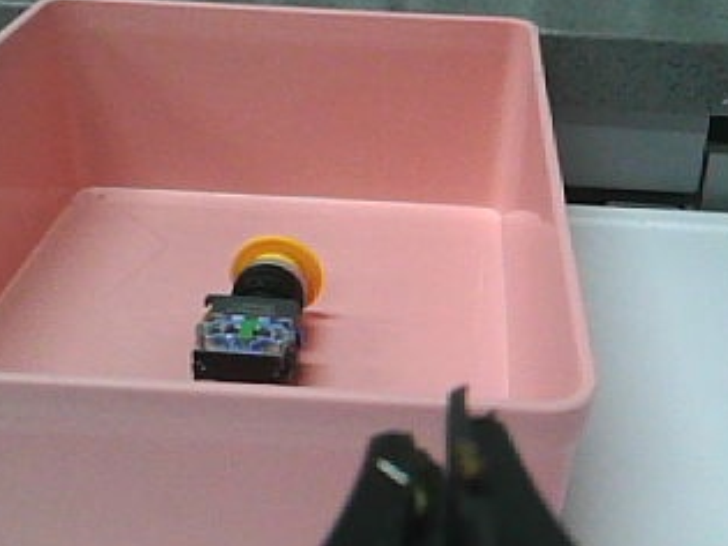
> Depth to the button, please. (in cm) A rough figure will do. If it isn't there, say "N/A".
44 centimeters.
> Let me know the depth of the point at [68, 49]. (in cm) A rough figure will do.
56 centimeters.
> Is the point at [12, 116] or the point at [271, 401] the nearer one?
The point at [271, 401].
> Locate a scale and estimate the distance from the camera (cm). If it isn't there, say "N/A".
N/A
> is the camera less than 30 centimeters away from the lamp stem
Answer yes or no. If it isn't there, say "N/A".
N/A
